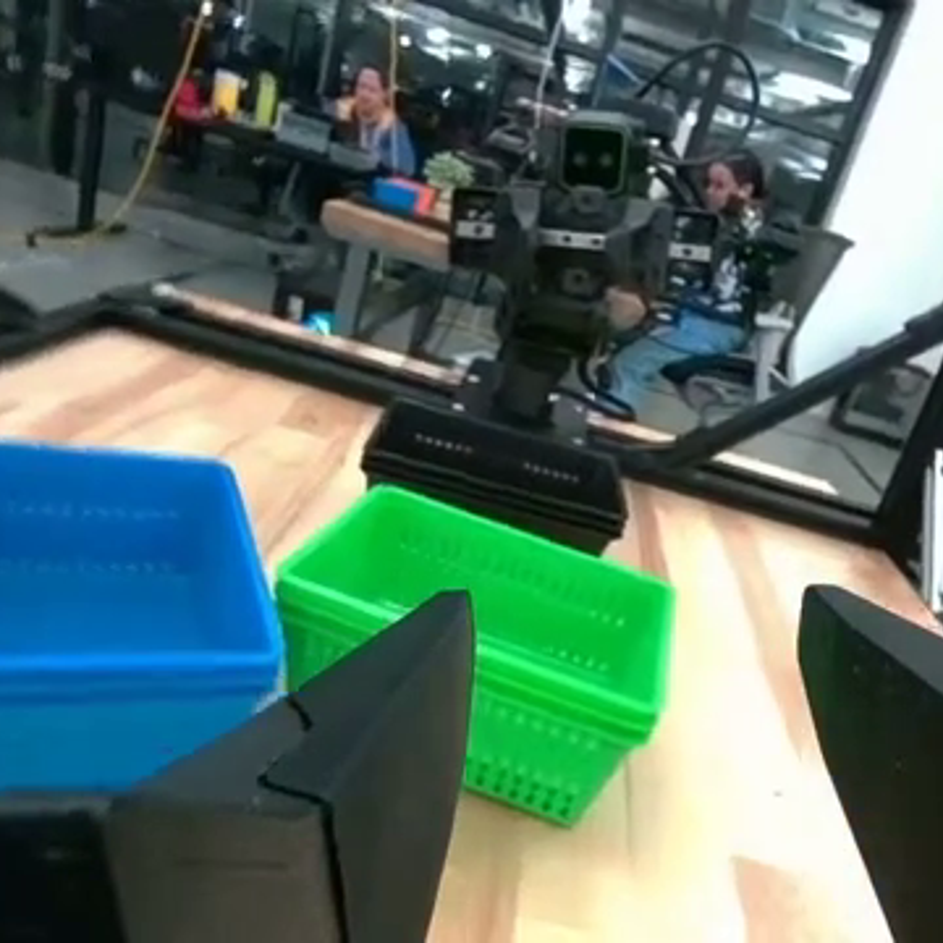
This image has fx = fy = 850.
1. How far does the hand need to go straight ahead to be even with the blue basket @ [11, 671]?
10.2 cm
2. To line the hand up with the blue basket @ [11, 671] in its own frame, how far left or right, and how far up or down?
Left: 16.1 cm, down: 7.3 cm
